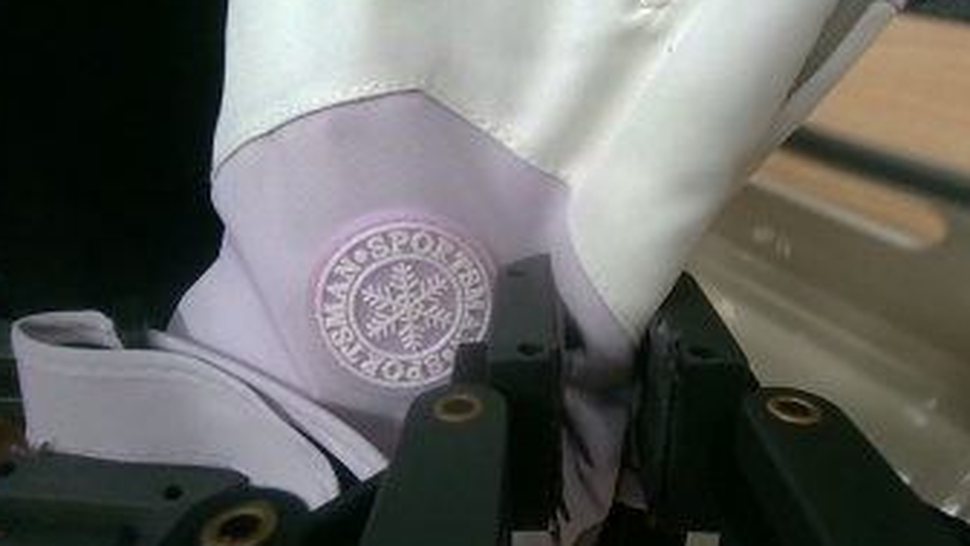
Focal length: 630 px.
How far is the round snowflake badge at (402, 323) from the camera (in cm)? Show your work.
True size ≈ 2.7 cm
Edges: (402, 223), (402, 385)
Size in the image = 385 - 223 = 162 px
Distance from the camera = focal length * true size / size in the image = 630 * 2.7 / 162 = 10.5 cm
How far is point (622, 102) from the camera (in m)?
0.094
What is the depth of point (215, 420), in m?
0.097
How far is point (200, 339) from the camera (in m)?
0.105
